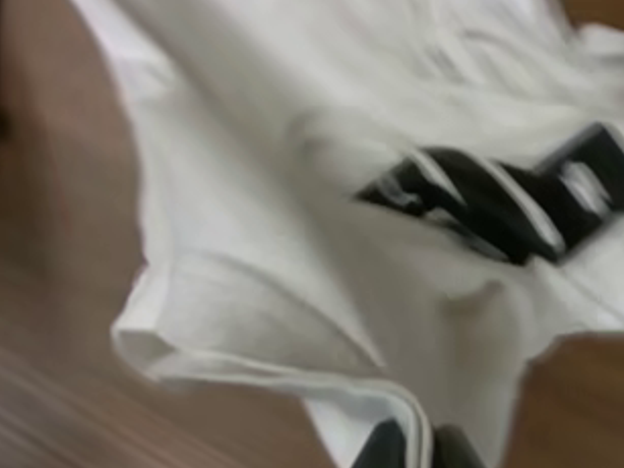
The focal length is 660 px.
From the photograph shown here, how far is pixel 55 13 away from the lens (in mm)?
431

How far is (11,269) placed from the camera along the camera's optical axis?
431mm

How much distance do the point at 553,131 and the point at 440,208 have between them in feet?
0.239

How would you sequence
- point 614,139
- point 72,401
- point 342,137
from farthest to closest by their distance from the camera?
1. point 72,401
2. point 342,137
3. point 614,139

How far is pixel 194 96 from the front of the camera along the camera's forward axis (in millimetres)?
373

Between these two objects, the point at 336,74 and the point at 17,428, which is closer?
the point at 336,74

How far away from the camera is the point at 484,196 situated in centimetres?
33.2

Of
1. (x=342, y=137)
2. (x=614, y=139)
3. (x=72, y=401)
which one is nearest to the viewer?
(x=614, y=139)

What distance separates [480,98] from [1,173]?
29.3 centimetres

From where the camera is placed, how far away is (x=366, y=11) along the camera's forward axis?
0.359m

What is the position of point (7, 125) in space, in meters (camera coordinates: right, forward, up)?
(-0.182, 0.437, 0.067)

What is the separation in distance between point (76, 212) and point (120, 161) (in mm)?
41

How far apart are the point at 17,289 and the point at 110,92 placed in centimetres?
13.0

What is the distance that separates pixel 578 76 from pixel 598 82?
1.1 cm

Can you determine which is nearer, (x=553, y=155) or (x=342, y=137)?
(x=553, y=155)

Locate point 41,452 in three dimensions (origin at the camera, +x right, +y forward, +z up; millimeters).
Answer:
(-153, 420, -127)

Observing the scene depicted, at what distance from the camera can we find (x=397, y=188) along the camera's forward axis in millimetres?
348

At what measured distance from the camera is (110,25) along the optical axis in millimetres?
392

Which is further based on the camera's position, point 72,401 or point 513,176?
point 72,401

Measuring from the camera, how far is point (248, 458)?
382mm

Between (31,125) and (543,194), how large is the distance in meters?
0.309

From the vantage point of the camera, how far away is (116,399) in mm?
407

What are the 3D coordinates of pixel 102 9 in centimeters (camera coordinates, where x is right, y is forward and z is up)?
(-11.6, 39.5, 12.8)
